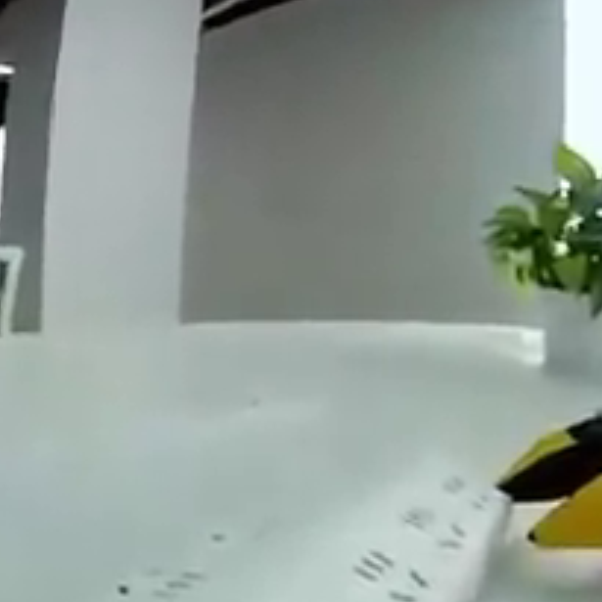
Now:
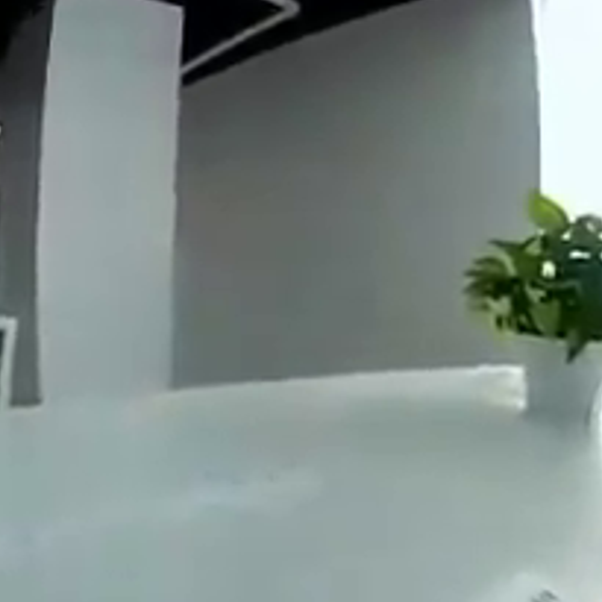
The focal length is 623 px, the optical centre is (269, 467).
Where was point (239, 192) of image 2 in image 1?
[255, 140]
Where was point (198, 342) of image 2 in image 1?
[209, 287]
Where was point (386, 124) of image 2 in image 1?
[408, 80]
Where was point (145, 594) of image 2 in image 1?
[139, 511]
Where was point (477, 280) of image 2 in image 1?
[498, 230]
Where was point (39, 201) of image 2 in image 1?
[50, 141]
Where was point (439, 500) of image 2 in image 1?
[457, 438]
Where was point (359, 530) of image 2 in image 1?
[374, 460]
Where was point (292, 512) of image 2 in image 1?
[301, 439]
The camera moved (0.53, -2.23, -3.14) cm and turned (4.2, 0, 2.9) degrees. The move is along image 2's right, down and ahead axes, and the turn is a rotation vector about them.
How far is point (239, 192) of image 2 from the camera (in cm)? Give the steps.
Match in image 1: (255, 140)
Lens distortion: too large to triangulate
Depth by eye ≈ 349.4 cm
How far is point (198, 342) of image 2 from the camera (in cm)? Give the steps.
Match in image 1: (209, 287)
Lens distortion: small
Corrected for the turn = (209, 287) rotated by (-4.2, 0, -2.9) degrees = (202, 339)
Parallax in x = 202 - 198 = 4 px, too small to triangulate
Depth by eye ≈ 400.4 cm
